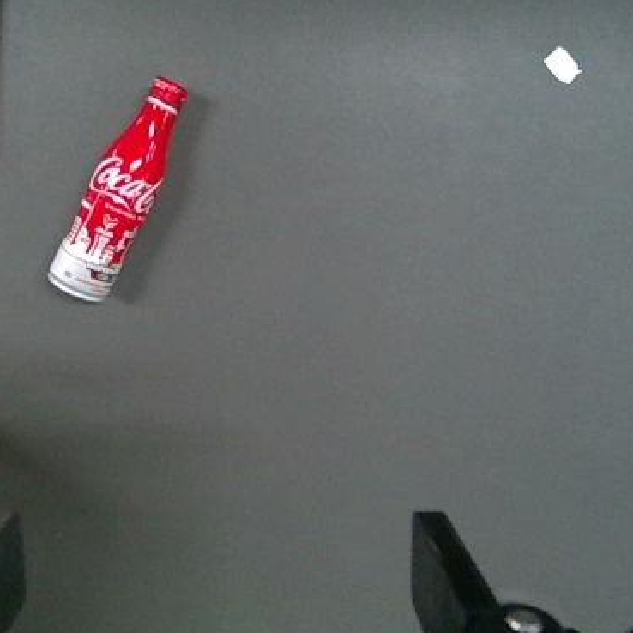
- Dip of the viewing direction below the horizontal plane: 78°
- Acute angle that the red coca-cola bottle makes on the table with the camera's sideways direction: 62°
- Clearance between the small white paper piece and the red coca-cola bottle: 29.2 cm
